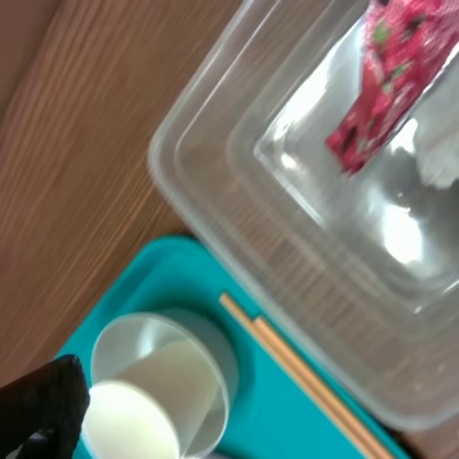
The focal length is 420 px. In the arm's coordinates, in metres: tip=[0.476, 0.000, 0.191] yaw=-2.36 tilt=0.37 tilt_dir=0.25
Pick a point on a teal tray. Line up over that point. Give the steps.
Teal tray: pixel (278, 427)
Where the gripper would land: (377, 215)
Error right in the image ≈ -0.068 m
Error up in the image ≈ -0.183 m
Image right, in the arm's axes = (cos(yaw), sin(yaw)) = (cos(-2.36), sin(-2.36)) = (-0.710, -0.704)
Image up, in the arm's axes = (-sin(yaw), cos(yaw)) = (0.704, -0.710)
Move = error right × image right + error up × image up = -0.068 × (-0.710, -0.704) + (-0.183) × (0.704, -0.710) = (-0.081, 0.178) m
New position = tip + move = (0.476, 0.000) + (-0.081, 0.178) = (0.395, 0.178) m
Distance to move = √((-0.081)² + 0.178²) = 0.196 m
Lined up already (within 0.02 m)? 0.196 ≥ 0.02, so no
